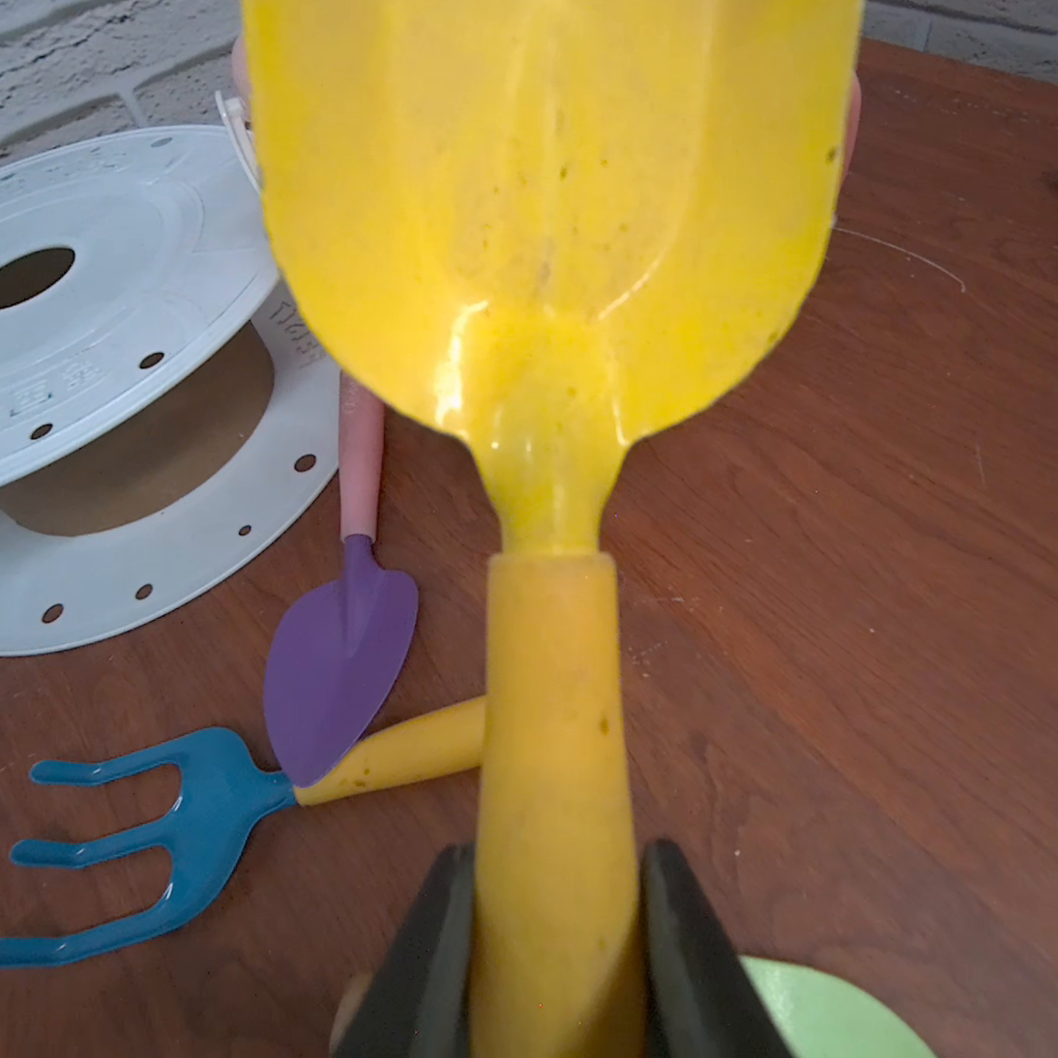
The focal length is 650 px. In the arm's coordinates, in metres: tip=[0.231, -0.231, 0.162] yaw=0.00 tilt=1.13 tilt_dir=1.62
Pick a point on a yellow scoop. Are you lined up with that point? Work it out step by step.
Yellow scoop: at (554, 80)
Spot straight below the gripper: (563, 864)
Error right in the image: about 0.006 m
Error up in the image: about 0.084 m
Image right, in the arm's axes = (cos(yaw), sin(yaw)) = (cos(0.00), sin(0.00)) = (1.000, 0.000)
Image up, in the arm's axes = (-sin(yaw), cos(yaw)) = (0.000, 1.000)
Move = error right * image right + error up * image up = 0.006 * (1.000, 0.000) + 0.084 * (0.000, 1.000) = (0.006, 0.084) m
New position = tip + move = (0.231, -0.231) + (0.006, 0.084) = (0.237, -0.147) m
Distance to move = sqrt(0.006^2 + 0.084^2) = 0.084 m
Lined up (within 0.02 m)? 0.084 >= 0.02, so no
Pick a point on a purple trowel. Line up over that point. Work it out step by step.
Purple trowel: at (341, 636)
Spot straight below the gripper: (563, 864)
Error right in the image: about -0.115 m
Error up in the image: about 0.114 m
Image right, in the arm's axes = (cos(yaw), sin(yaw)) = (cos(0.00), sin(0.00)) = (1.000, 0.000)
Image up, in the arm's axes = (-sin(yaw), cos(yaw)) = (0.000, 1.000)
Move = error right * image right + error up * image up = -0.115 * (1.000, 0.000) + 0.114 * (0.000, 1.000) = (-0.115, 0.114) m
New position = tip + move = (0.231, -0.231) + (-0.115, 0.114) = (0.116, -0.117) m
Distance to move = sqrt((-0.115)^2 + 0.114^2) = 0.162 m
Lined up before moving (within 0.02 m)? 0.162 >= 0.02, so no
